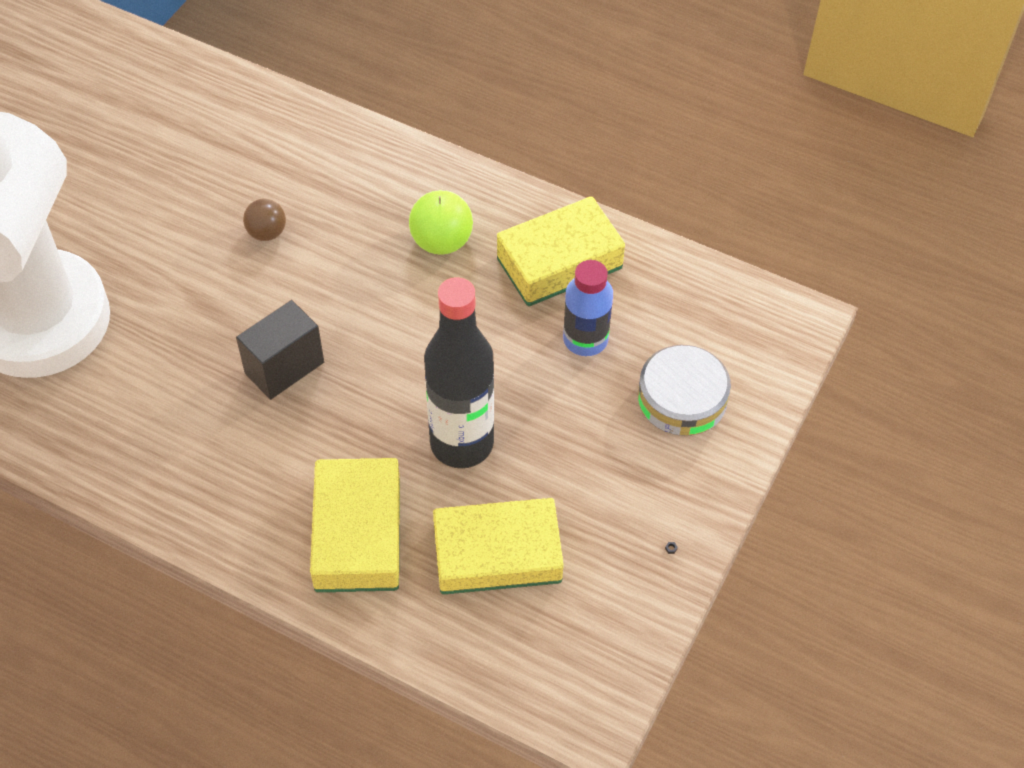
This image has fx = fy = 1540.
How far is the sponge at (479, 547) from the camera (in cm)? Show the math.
Actual size ≈ 10.8 cm
Edge pixels: (436, 551), (559, 540)
Size in the image = sqrt((559 - 436)^2 + (551 - 540)^2) = 123 px
Depth = focal length * actual size / size in the image = 1540 * 10.8 / 123 = 135.2 cm
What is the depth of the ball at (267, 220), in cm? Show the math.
Actual size ≈ 4.2 cm
Edge pixels: (243, 220), (285, 220)
Size in the image = 285 - 243 = 42 px
Depth = focal length * actual size / size in the image = 1540 * 4.2 / 42 = 154.0 cm
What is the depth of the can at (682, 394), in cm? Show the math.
Actual size ≈ 8.8 cm
Edge pixels: (674, 434), (692, 346)
Size in the image = sqrt((692 - 674)^2 + (434 - 346)^2) = 90 px
Depth = focal length * actual size / size in the image = 1540 * 8.8 / 90 = 150.6 cm
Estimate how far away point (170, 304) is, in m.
1.52
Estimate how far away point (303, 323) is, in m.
1.43
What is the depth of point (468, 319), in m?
1.25
